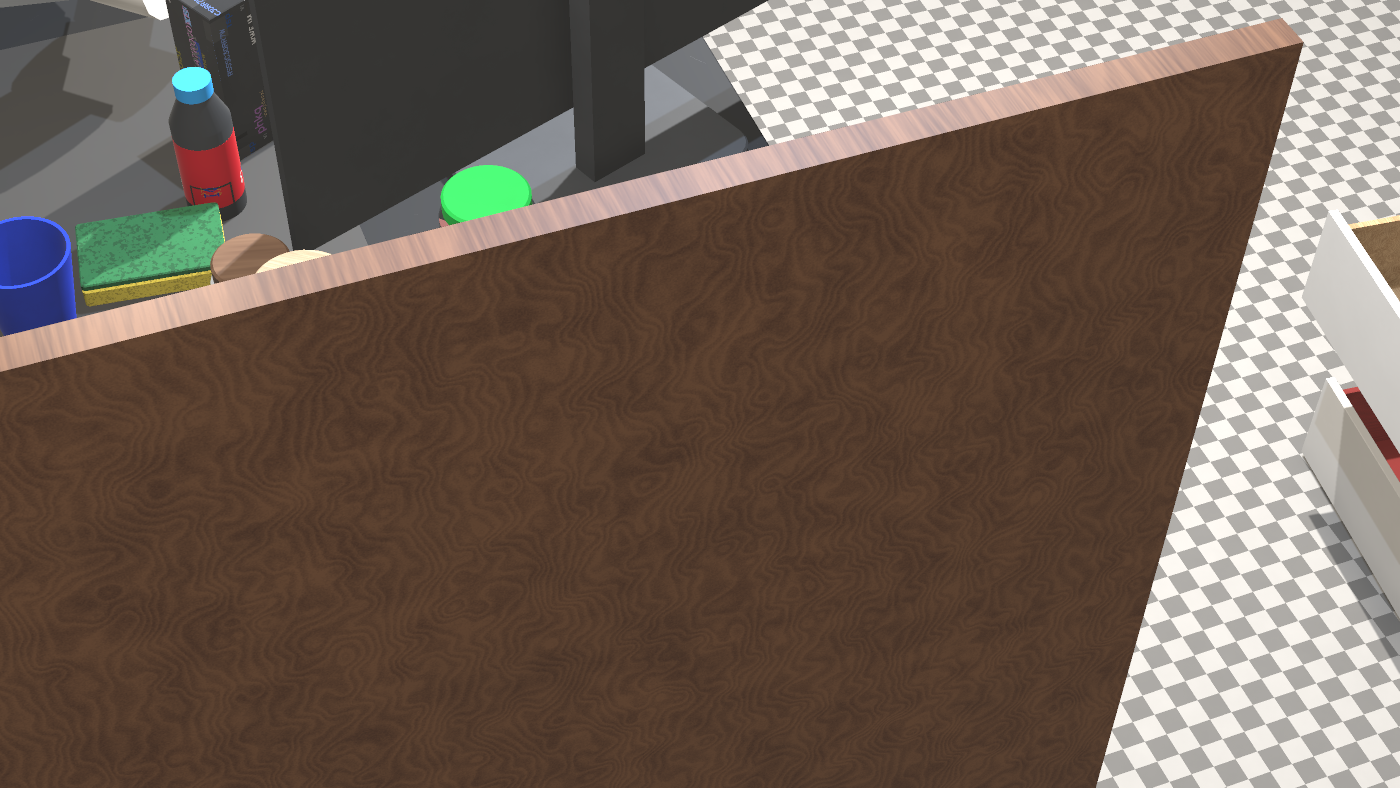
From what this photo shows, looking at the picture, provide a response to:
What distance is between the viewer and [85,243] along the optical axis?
1.705 meters

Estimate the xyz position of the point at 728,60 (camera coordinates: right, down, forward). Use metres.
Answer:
(0.045, -0.528, 3.391)

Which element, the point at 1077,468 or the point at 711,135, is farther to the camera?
the point at 711,135

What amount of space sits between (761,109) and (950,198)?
231.0 cm

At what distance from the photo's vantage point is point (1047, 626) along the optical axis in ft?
4.446

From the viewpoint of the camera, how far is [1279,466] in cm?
283.9

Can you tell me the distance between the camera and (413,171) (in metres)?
1.660

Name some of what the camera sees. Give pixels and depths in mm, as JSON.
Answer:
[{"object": "monitor", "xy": [473, 93], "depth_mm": 1656}, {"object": "bottle", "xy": [206, 144], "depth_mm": 1697}]

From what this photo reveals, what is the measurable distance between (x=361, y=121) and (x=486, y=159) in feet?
0.734

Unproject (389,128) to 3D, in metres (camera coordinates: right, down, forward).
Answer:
(-0.234, -0.200, 1.613)

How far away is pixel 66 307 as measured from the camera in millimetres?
1639

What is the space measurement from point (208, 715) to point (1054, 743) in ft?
2.047

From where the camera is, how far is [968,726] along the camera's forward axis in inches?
55.53

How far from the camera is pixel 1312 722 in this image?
2569mm

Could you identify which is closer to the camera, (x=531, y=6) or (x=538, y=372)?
(x=538, y=372)

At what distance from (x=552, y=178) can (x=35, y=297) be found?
0.430 metres

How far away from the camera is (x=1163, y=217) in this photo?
1101 millimetres

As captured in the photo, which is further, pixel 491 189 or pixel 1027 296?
pixel 491 189
